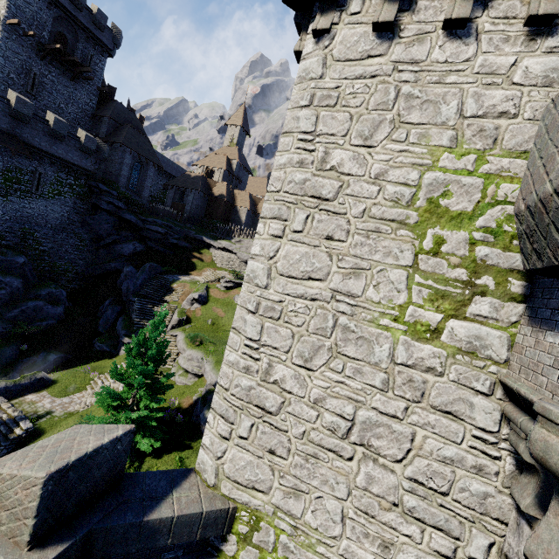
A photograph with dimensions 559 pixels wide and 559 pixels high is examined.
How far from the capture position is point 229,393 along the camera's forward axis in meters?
4.94

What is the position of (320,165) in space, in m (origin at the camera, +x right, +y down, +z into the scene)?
(0.67, -1.87, 4.59)

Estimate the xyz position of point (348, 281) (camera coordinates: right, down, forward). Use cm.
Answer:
(108, 3, 435)

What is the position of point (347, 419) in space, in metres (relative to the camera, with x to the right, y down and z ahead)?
(1.03, 2.13, 4.25)

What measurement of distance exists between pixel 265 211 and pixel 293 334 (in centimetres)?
222

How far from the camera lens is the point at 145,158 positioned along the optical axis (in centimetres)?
3741

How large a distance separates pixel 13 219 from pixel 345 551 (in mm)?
35603

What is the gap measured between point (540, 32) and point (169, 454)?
18.3 m

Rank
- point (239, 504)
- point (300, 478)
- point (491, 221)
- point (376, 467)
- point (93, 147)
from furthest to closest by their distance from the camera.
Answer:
point (93, 147)
point (239, 504)
point (300, 478)
point (376, 467)
point (491, 221)

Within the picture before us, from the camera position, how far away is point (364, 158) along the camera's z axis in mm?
4367

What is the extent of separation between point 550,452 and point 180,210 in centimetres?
4847

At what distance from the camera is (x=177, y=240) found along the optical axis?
3816 centimetres

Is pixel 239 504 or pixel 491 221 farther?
pixel 239 504

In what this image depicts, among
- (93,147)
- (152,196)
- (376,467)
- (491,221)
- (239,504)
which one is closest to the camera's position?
(491,221)

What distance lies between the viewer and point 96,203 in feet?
106

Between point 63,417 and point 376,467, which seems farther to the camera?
point 63,417

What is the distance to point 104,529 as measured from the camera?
3891mm

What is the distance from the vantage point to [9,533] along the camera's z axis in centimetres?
343

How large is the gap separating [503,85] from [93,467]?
7777 mm

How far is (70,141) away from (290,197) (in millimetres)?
34736

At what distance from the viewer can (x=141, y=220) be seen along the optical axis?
36.5m

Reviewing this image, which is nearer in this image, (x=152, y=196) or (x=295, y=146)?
(x=295, y=146)

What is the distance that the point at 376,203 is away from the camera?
427 cm
